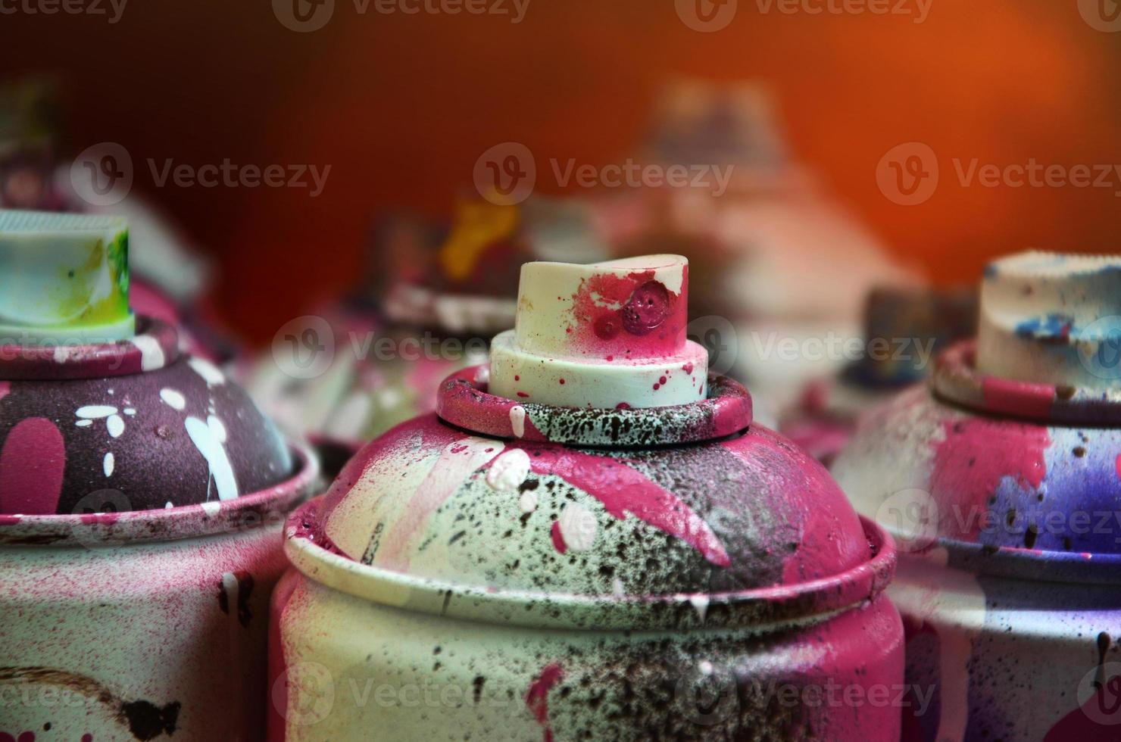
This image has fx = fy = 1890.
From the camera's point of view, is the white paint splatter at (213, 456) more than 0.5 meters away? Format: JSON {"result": false}
